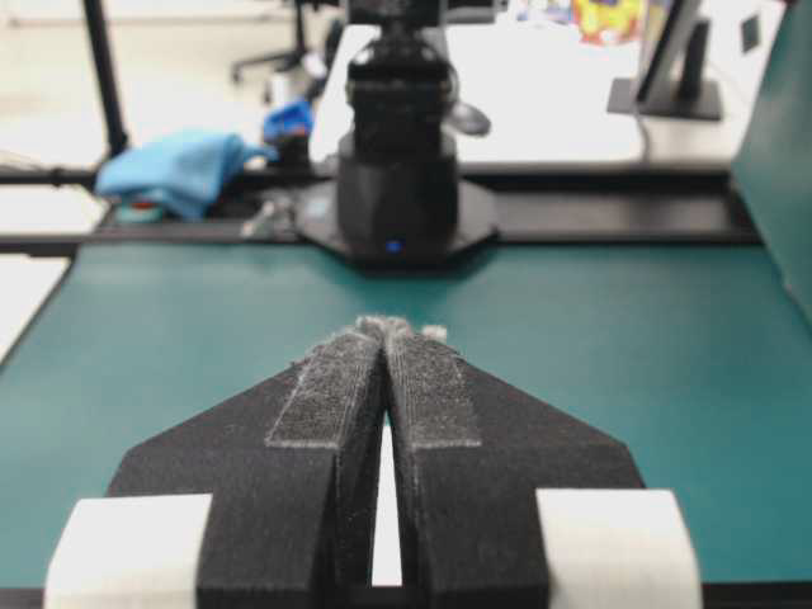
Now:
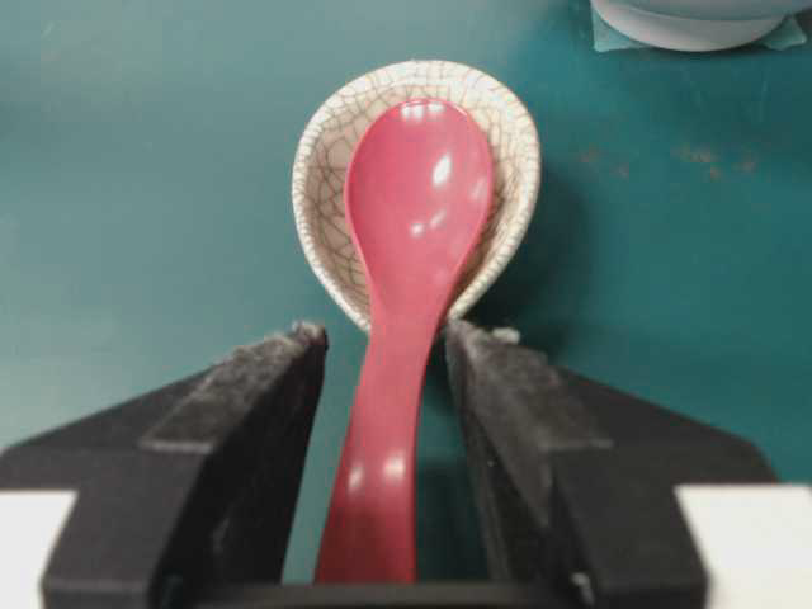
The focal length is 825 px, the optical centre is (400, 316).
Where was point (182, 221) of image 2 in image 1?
out of view
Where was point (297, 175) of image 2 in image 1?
out of view
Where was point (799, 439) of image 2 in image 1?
out of view
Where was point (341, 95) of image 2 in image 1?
out of view
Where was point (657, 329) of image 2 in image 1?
out of view
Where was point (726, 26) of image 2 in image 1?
out of view
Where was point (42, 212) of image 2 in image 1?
out of view
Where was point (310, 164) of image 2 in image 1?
out of view
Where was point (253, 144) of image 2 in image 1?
out of view
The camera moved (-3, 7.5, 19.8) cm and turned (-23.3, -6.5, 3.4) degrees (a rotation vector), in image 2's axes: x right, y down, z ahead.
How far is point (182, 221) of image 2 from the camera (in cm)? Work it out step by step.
Same point in image 1: out of view, so can't triangulate
Estimated depth ≈ 24.3 cm
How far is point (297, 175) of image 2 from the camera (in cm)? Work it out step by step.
Same point in image 1: out of view, so can't triangulate
Estimated depth ≈ 21.4 cm
